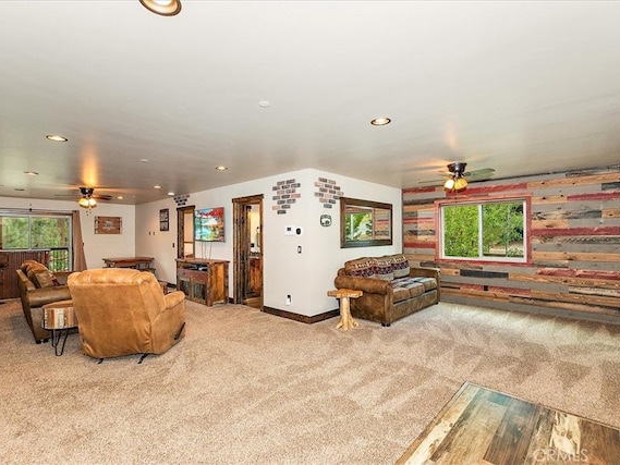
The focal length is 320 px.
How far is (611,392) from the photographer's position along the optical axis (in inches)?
108

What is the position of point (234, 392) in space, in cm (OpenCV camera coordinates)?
(-63, 134, 270)

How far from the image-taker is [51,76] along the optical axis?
79.3 inches

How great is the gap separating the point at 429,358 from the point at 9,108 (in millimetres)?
4414

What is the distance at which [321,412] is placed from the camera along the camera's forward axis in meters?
2.41

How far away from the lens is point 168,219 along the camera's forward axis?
803 cm

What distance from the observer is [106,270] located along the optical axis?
3.18 meters

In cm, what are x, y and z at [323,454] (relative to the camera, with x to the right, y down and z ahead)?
(8, 134, 196)

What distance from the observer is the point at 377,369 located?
125 inches

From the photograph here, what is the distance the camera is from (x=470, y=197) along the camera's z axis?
6.13 metres

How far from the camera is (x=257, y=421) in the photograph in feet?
7.48

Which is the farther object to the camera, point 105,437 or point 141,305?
point 141,305

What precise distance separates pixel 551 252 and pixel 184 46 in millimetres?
5978

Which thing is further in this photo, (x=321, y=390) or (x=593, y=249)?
(x=593, y=249)

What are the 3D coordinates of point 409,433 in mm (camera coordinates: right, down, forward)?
(656, 1336, 2165)

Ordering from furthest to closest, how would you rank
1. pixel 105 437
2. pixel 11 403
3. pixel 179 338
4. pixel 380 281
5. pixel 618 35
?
pixel 380 281
pixel 179 338
pixel 11 403
pixel 105 437
pixel 618 35

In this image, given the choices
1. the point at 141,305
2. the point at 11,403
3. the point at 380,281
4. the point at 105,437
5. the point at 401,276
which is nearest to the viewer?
the point at 105,437

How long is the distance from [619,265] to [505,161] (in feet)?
7.65

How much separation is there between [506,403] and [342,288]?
3.49m

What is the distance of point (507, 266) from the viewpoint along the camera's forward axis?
5.75 meters

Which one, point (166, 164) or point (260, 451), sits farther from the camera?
point (166, 164)

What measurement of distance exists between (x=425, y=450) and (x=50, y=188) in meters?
7.80

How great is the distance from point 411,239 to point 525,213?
2.06 m
